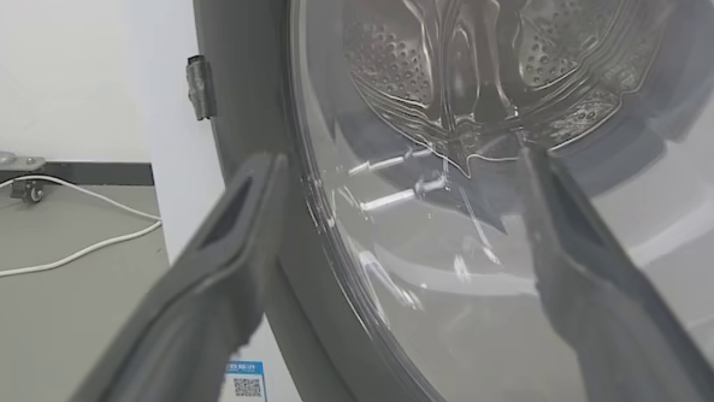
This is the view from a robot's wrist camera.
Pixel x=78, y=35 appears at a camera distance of 108.4 cm.
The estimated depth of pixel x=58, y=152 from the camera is 123.0 cm.
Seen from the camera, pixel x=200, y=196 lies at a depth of 52.1 cm.
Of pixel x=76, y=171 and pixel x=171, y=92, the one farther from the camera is pixel x=76, y=171.
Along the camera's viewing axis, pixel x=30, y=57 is 111.6 cm out.
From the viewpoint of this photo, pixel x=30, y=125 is 119.7 cm away.
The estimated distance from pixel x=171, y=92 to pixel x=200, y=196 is 9.5 cm.
